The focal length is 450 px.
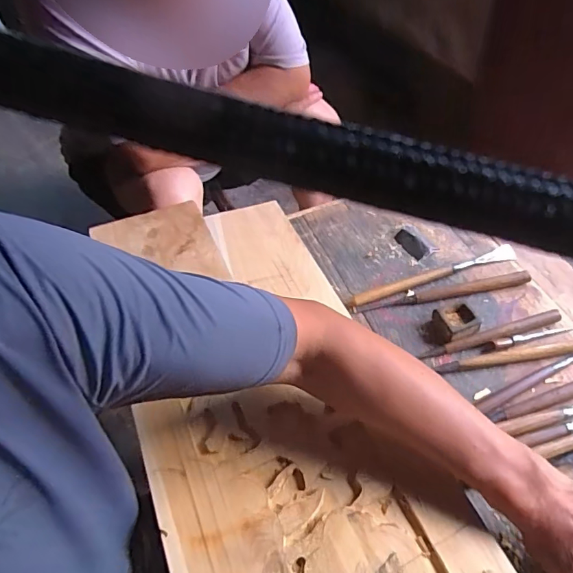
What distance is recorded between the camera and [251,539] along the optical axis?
1.297 ft

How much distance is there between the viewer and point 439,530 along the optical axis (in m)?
0.37

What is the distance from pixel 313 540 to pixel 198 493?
0.12 meters

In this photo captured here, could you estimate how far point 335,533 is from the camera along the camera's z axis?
1.264 ft

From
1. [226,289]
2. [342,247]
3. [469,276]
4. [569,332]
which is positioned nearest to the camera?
[226,289]

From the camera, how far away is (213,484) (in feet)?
1.42

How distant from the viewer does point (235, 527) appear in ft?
1.33

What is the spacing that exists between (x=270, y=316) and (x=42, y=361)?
0.15 metres

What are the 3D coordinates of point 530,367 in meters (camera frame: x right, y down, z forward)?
(0.307, 0.101, 0.518)

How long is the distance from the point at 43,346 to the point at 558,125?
231.7 cm

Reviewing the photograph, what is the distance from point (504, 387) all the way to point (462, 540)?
0.680 ft

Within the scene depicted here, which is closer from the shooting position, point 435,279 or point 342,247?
point 435,279

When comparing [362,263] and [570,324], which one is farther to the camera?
[362,263]

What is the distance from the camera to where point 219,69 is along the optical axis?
2.871ft

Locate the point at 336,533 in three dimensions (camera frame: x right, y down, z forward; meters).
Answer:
(0.046, 0.217, 0.385)

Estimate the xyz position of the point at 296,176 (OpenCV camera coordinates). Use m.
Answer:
(0.033, -0.268, 1.111)

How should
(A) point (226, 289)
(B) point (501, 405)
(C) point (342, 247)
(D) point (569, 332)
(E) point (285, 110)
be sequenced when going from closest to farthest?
(A) point (226, 289)
(B) point (501, 405)
(D) point (569, 332)
(C) point (342, 247)
(E) point (285, 110)

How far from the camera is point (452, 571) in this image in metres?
0.35

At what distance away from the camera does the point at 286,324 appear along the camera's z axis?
13.98 inches

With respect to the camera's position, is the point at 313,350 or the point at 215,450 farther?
the point at 215,450

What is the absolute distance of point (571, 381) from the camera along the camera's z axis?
496mm

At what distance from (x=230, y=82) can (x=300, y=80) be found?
0.14m

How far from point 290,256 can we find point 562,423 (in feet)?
1.29
